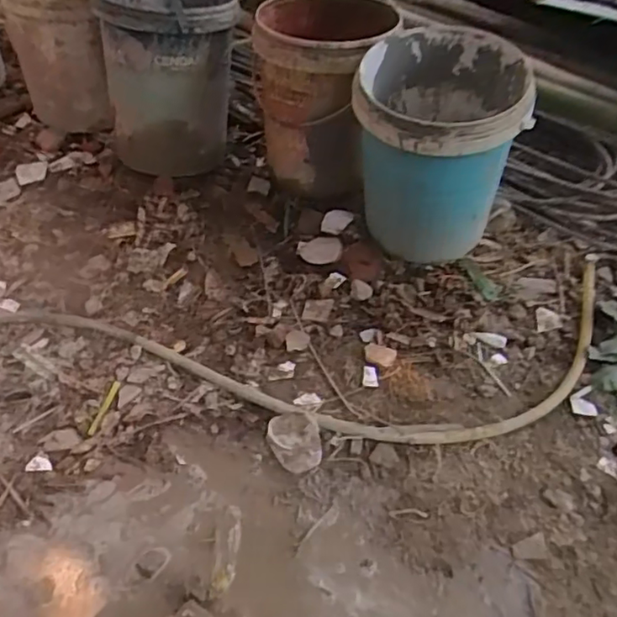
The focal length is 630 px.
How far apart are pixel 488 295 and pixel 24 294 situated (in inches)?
35.73

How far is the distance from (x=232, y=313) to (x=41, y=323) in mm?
345

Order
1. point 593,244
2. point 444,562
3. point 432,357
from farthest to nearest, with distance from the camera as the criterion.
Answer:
point 593,244 → point 432,357 → point 444,562

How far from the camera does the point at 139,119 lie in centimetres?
139.7

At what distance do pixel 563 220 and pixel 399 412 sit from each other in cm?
67.1

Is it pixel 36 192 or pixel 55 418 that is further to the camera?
pixel 36 192

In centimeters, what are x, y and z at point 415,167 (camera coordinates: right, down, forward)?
(22.0, -28.9, 128.5)

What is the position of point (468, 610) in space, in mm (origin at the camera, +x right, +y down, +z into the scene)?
(215, 406, 841)

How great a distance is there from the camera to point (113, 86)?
1.368 m

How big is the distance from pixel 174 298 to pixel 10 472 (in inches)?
16.58

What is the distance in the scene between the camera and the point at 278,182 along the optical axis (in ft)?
4.768

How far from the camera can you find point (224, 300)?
121.6 centimetres

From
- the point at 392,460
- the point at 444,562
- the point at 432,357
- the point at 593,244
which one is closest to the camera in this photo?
the point at 444,562

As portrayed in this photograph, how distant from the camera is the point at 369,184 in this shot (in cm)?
140.0

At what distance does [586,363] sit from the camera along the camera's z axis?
3.744 ft

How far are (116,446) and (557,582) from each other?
27.00 inches

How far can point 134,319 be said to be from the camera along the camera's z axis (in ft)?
3.868

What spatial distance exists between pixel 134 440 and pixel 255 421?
19.4 cm

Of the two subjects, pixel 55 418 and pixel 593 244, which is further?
pixel 593 244

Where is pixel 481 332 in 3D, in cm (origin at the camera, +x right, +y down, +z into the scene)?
(32.8, 4.6, 119.1)

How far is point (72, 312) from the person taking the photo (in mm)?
1181

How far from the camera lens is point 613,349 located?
116.0 centimetres
